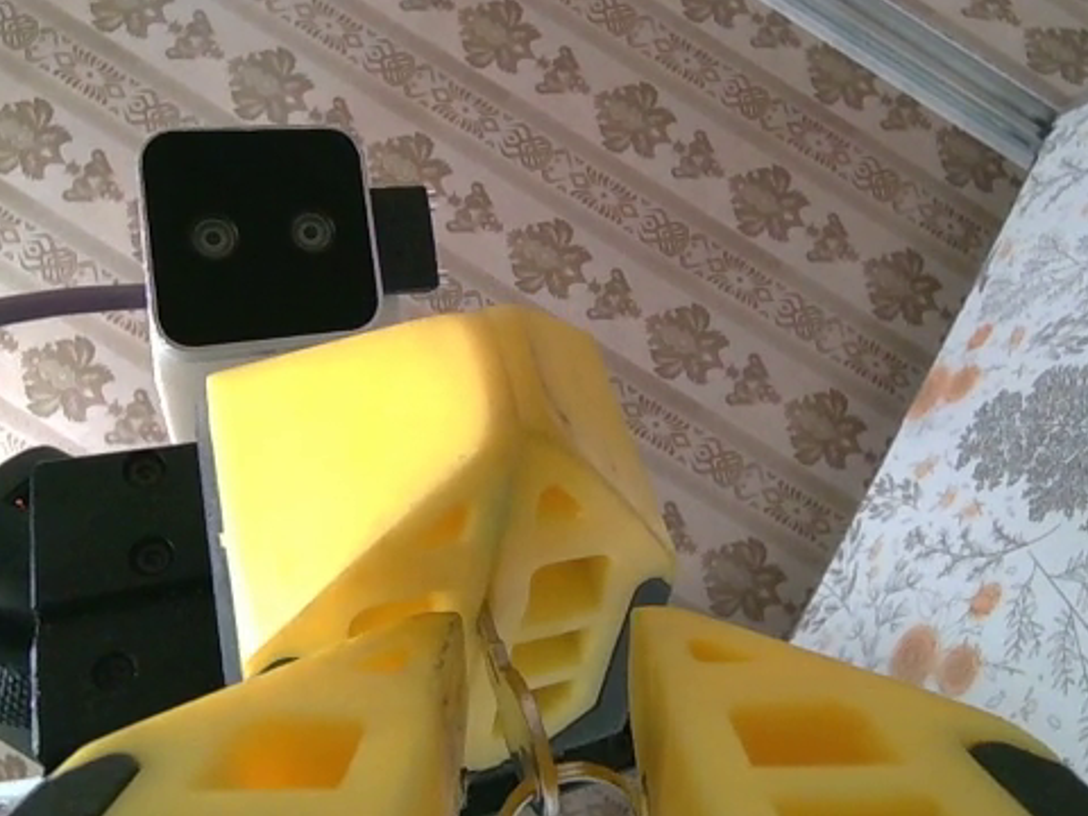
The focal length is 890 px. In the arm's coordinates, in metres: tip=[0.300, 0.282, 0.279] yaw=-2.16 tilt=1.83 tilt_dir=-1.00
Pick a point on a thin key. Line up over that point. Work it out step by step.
Thin key: at (520, 715)
Where the gripper would land: (548, 649)
Gap right in the image ≈ -0.009 m
Gap up in the image ≈ 0.006 m, after correcting for the viewing angle (in raw pixels, the point is below the landing spot)
Image right, in the arm's axes = (cos(yaw), sin(yaw)) = (cos(-2.16), sin(-2.16)) = (-0.556, -0.831)
Image up, in the arm's axes = (-sin(yaw), cos(yaw)) = (0.831, -0.556)
Move = gap right × image right + gap up × image up = -0.009 × (-0.556, -0.831) + 0.006 × (0.831, -0.556) = (0.010, 0.004) m
New position = tip + move = (0.300, 0.282) + (0.010, 0.004) = (0.310, 0.286) m
Length of the move = √(0.010² + 0.004²) = 0.011 m
Lined up before the move (within 0.02 m)? 0.011 < 0.02, so yes
